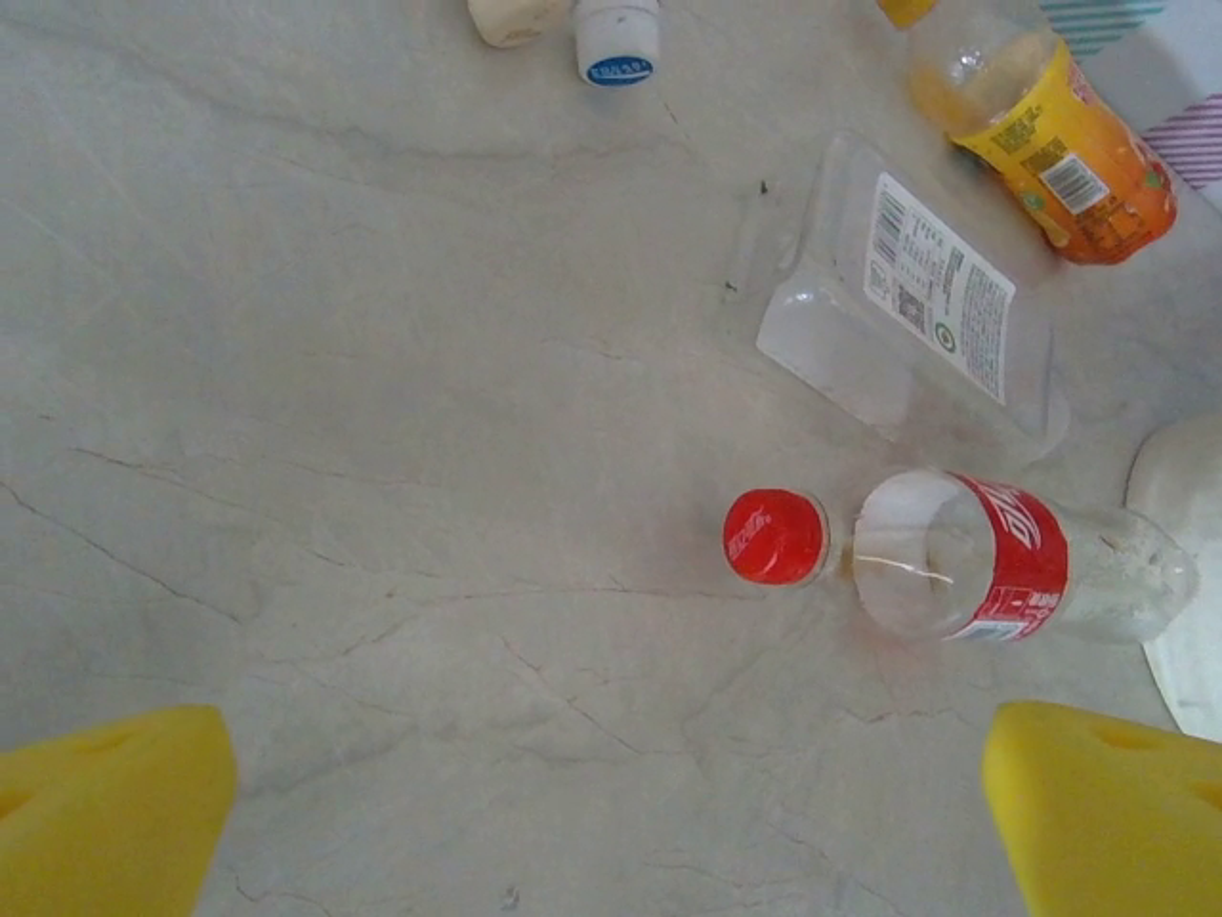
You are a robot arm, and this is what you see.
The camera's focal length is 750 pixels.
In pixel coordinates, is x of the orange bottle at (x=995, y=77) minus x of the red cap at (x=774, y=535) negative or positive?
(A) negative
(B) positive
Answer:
(B)
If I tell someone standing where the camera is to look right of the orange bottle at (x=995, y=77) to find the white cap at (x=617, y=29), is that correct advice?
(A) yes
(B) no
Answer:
(B)
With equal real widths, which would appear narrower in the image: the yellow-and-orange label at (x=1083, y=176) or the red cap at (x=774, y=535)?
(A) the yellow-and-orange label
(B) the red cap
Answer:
(A)
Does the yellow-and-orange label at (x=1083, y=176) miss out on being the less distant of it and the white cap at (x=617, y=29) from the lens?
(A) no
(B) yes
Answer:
(B)
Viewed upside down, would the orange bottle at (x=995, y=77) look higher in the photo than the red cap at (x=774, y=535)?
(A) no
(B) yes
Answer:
(A)
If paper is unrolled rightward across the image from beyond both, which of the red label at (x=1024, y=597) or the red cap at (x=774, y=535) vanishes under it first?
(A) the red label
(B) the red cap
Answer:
(B)
